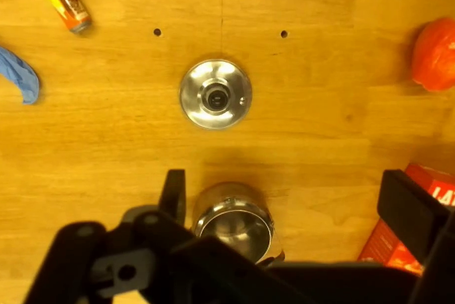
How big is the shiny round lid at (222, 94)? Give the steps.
True span ≈ 9.3 cm
Opposite edges: (179, 94), (251, 94)
Apparent span = 251 - 179 = 72 px
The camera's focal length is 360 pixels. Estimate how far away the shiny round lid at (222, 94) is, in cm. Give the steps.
Distance from the camera = focal length · true span / apparent span = 360 · 9.3 / 72 = 46.5 cm
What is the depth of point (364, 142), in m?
0.523
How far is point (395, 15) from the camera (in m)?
0.461
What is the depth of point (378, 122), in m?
0.513
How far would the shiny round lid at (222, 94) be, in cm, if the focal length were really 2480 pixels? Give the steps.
Distance from the camera = focal length · true span / apparent span = 2480 · 9.3 / 72 = 320.3 cm
